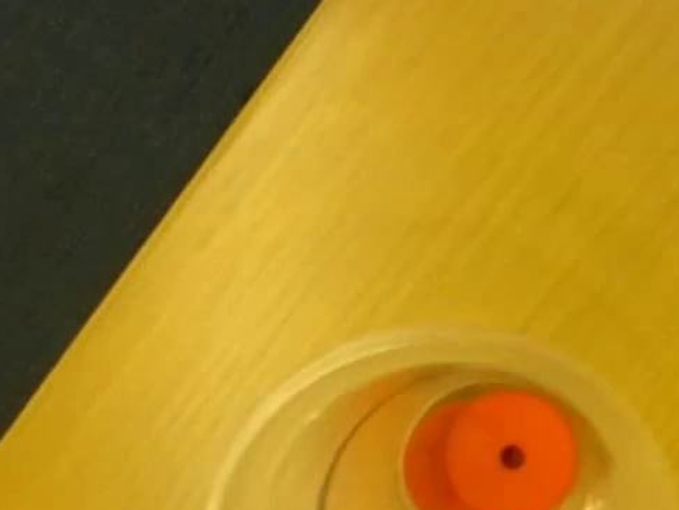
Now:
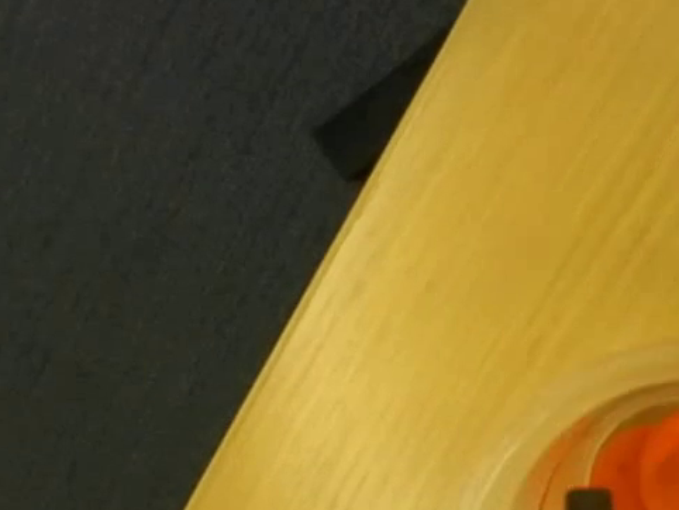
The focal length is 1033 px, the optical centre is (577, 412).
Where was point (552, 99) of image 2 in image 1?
[411, 79]
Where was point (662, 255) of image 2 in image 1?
[501, 241]
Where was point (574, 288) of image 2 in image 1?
[413, 261]
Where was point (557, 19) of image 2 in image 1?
[423, 3]
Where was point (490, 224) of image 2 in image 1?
[339, 191]
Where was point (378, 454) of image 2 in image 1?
[206, 400]
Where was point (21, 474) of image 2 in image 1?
out of view
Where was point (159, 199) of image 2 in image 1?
[79, 146]
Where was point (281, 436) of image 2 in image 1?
[111, 371]
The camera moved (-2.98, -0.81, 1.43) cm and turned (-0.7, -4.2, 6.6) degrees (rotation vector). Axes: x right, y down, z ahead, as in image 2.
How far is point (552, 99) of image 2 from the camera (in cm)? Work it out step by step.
In image 1: (411, 79)
Lens distortion: small
Without the rotation = (411, 79) rotated by (0.7, 4.2, -6.6) degrees = (450, 85)
Disparity in x = 450 - 552 = -102 px
Pixels from centre = 450 - 577 = -127 px
Depth = (focal length × move right - pixels from centre × move ahead) / disparity = (1033 × (-2.98) - (-127) × 1.43) / (-102) = (-3078.34 - (-181.61)) / (-102) = -2896.73 / (-102) = 28.4 cm
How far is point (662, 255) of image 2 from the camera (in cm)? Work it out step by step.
In image 1: (501, 241)
Lens distortion: small
Without the rotation = (501, 241) rotated by (0.7, 4.2, -6.6) degrees = (557, 234)
Disparity in x = 557 - 662 = -105 px
Pixels from centre = 557 - 577 = -20 px
Depth = (focal length × move right - pixels from centre × move ahead) / disparity = (1033 × (-2.98) - (-20) × 1.43) / (-105) = (-3078.34 - (-28.6)) / (-105) = -3049.74 / (-105) = 29.0 cm
